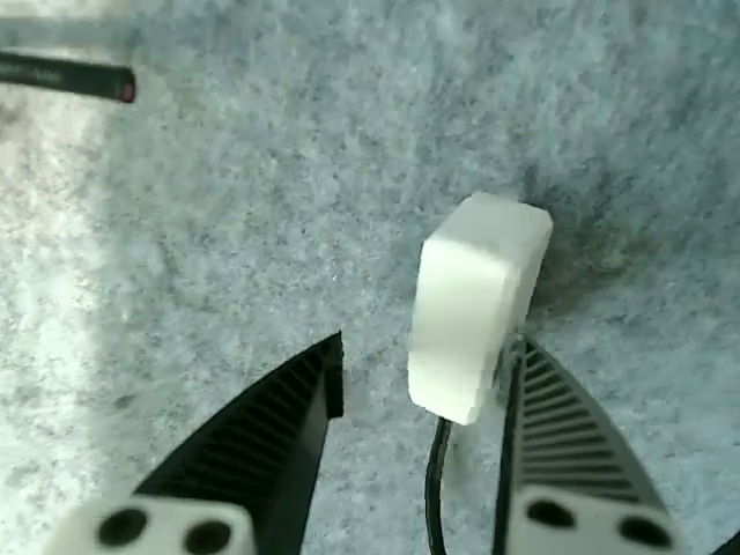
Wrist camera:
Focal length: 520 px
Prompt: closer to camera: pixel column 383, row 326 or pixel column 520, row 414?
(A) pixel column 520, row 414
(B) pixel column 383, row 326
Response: (A) pixel column 520, row 414

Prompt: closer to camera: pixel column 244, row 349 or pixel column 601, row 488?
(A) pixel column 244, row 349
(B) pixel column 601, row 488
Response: (B) pixel column 601, row 488

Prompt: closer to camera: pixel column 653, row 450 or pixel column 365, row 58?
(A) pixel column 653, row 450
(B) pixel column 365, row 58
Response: (B) pixel column 365, row 58

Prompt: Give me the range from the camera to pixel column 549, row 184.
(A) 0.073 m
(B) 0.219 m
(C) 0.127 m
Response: (C) 0.127 m

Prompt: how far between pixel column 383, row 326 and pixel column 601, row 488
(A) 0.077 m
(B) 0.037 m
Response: (A) 0.077 m

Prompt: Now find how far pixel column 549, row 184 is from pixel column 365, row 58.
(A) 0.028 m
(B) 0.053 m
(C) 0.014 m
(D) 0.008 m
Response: (B) 0.053 m

